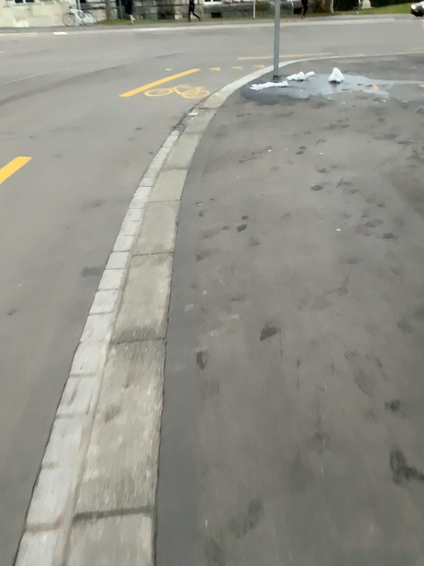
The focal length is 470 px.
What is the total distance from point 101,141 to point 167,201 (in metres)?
1.85

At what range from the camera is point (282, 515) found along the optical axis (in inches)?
53.4

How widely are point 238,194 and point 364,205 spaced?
898mm

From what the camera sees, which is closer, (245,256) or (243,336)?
(243,336)

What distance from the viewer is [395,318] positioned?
212 centimetres

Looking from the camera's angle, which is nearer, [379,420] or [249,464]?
[249,464]

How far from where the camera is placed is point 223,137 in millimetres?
4770

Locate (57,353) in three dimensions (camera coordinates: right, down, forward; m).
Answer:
(-0.68, 0.34, 2.07)

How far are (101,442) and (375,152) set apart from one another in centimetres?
360

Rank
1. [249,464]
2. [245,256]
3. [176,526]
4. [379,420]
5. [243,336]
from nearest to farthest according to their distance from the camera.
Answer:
[176,526] < [249,464] < [379,420] < [243,336] < [245,256]

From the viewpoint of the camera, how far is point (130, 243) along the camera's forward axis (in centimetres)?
293

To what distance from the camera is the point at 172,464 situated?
60.1 inches

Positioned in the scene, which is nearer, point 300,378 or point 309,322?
point 300,378

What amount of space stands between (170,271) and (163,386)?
0.86 meters

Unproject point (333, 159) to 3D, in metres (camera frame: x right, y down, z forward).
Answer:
(1.07, -1.03, 4.07)

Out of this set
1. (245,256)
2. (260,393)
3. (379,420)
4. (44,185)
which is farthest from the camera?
(44,185)

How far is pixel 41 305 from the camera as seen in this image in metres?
2.39

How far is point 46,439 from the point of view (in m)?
1.67

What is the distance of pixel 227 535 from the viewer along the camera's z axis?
1.32m

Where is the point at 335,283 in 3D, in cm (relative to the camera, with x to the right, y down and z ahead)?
(64, 3, 239)

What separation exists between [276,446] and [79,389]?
83 centimetres

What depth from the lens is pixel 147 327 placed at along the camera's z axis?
2150 millimetres

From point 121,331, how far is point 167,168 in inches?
89.4
